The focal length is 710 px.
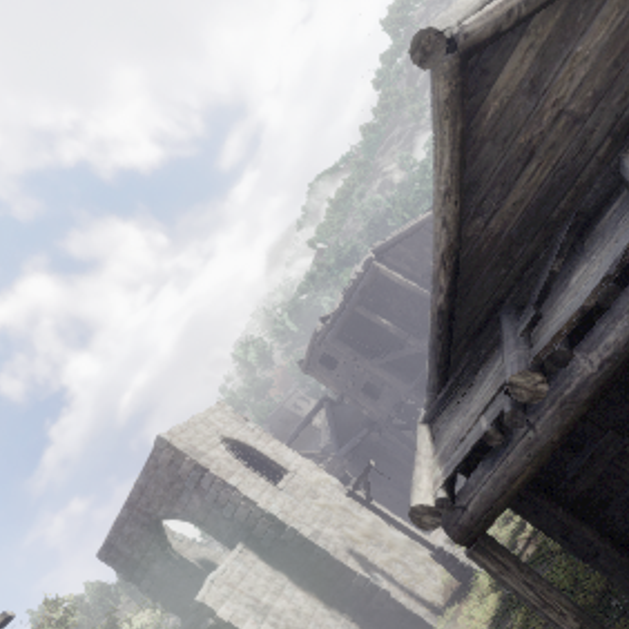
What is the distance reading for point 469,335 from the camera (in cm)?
1118

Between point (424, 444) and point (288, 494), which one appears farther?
point (288, 494)

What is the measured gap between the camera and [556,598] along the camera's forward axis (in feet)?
30.2

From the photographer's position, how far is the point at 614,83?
9.86m

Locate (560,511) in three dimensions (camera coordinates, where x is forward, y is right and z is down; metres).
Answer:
(11.00, 3.64, 3.05)

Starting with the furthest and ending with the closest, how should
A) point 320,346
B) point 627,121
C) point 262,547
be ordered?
point 320,346 → point 262,547 → point 627,121

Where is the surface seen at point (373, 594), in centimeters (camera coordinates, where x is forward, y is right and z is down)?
(2316, 200, 948)

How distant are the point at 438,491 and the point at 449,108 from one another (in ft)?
15.9

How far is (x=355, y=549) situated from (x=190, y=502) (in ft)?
20.1

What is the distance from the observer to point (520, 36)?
390 inches

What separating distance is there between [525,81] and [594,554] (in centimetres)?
655

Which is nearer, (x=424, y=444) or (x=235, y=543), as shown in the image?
(x=424, y=444)

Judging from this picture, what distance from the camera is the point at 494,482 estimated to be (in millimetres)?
9021

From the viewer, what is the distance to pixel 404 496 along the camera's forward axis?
128 feet

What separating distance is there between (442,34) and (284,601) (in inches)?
681

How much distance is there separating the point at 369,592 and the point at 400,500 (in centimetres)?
1633

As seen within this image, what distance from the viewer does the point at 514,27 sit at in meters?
9.87

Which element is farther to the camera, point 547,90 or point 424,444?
point 424,444

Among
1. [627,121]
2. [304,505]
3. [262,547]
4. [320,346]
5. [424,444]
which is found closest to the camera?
[627,121]

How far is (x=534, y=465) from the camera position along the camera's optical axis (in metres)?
8.86

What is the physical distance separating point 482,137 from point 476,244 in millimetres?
1352

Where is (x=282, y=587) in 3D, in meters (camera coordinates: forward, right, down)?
(22.30, -1.04, 9.04)

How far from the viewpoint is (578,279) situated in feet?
30.2
